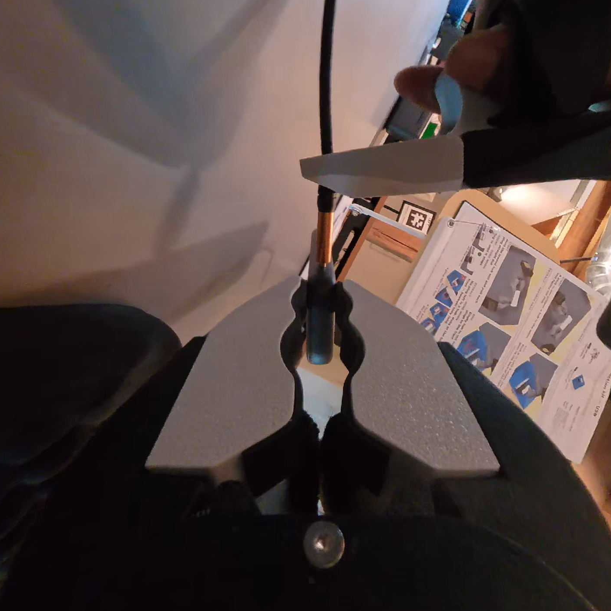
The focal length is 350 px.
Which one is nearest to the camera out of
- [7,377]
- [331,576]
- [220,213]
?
[331,576]

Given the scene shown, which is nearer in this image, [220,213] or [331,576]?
[331,576]

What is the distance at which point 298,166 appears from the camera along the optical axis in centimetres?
22.4

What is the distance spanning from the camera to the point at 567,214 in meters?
4.37

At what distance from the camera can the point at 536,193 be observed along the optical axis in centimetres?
461.3

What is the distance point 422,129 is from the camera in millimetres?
539

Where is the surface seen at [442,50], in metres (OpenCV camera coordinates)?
(0.227, -0.421, 0.562)

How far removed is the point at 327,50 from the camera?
0.13 metres

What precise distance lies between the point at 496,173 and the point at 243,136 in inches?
3.63

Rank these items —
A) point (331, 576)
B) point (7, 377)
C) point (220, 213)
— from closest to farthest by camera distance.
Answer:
point (331, 576) < point (7, 377) < point (220, 213)

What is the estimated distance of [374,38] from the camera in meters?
0.24

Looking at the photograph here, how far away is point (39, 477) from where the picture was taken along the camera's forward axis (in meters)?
0.08

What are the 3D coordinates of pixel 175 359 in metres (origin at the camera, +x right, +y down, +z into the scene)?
(-0.032, 0.013, 0.090)

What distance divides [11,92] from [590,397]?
803mm

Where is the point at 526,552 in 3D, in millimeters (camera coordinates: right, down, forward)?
(33, 36, 50)

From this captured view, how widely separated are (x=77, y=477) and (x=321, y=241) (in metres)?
0.10

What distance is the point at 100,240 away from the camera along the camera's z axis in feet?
0.30

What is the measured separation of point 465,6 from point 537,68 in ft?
2.04

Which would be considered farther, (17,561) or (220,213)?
(220,213)

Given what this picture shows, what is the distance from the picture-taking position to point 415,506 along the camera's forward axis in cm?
5.7

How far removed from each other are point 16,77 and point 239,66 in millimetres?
70

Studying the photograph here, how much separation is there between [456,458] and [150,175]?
10.1 centimetres
